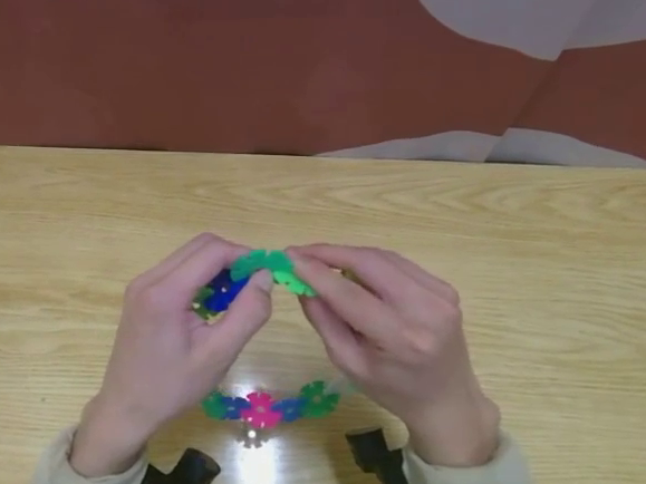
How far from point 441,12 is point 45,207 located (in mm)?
426

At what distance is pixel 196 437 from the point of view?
431 millimetres

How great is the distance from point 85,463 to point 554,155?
576 mm

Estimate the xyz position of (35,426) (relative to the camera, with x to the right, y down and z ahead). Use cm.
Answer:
(-24.3, 17.6, 40.1)

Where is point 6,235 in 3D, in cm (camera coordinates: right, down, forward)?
(-33.4, -1.0, 50.7)

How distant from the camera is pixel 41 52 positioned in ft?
1.492

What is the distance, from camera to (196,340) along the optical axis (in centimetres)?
25.7

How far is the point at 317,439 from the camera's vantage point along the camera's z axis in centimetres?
45.1

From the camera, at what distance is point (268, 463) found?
0.430m

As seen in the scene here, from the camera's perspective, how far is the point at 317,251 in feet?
0.971

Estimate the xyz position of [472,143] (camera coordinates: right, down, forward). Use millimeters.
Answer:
(151, -113, 617)

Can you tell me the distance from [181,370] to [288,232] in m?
0.318

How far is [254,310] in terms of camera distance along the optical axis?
0.265 meters

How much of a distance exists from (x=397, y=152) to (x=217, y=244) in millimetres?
404

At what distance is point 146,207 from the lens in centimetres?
55.0

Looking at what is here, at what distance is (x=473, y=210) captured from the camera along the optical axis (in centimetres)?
60.5

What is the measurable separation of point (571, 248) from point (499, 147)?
135 millimetres

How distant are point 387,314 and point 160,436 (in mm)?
275
